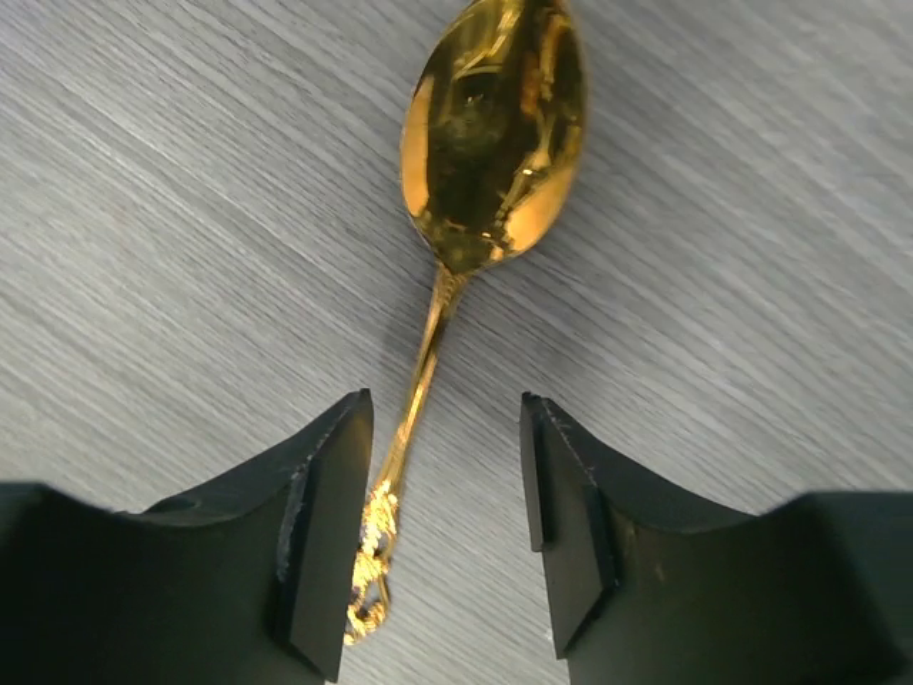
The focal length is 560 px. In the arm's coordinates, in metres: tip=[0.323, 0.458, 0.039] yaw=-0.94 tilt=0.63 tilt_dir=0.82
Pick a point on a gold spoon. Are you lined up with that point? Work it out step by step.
Gold spoon: at (492, 132)
Where the gripper would land if lowered vertically: (456, 388)
Offset right in the image ≈ 0.012 m
Offset up in the image ≈ 0.068 m
Image right, in the arm's axes = (cos(yaw), sin(yaw)) = (cos(-0.94), sin(-0.94)) = (0.590, -0.808)
Image up, in the arm's axes = (-sin(yaw), cos(yaw)) = (0.808, 0.590)
Move = offset right * image right + offset up * image up = 0.012 * (0.590, -0.808) + 0.068 * (0.808, 0.590) = (0.062, 0.030) m
New position = tip + move = (0.323, 0.458) + (0.062, 0.030) = (0.385, 0.488) m
Length of the move = sqrt(0.062^2 + 0.030^2) = 0.069 m
Lined up (within 0.02 m)? 0.069 >= 0.02, so no
